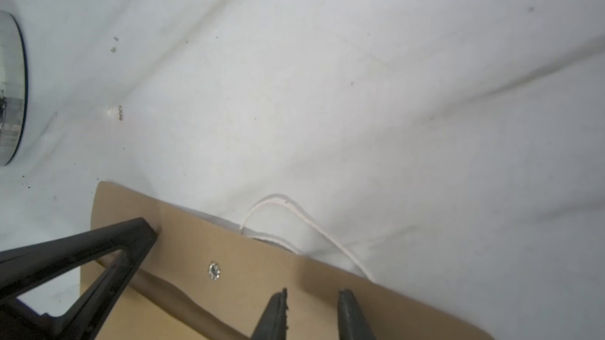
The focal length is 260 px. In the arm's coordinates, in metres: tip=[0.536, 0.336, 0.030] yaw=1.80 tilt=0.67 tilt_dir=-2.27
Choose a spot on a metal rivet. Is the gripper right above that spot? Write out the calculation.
Metal rivet: at (212, 270)
Going straight down, the gripper lands at: (324, 295)
Offset right in the image: about -0.062 m
Offset up in the image: about 0.000 m
Image right, in the arm's axes = (cos(yaw), sin(yaw)) = (cos(1.80), sin(1.80)) = (-0.227, 0.974)
Image up, in the arm's axes = (-sin(yaw), cos(yaw)) = (-0.974, -0.227)
Move = offset right * image right + offset up * image up = -0.062 * (-0.227, 0.974) + 0.000 * (-0.974, -0.227) = (0.014, -0.060) m
Target = tip + move = (0.536, 0.336) + (0.014, -0.060) = (0.550, 0.276) m
Length of the move = sqrt(0.014^2 + (-0.060)^2) = 0.062 m
Lined up (within 0.02 m)? 0.062 >= 0.02, so no
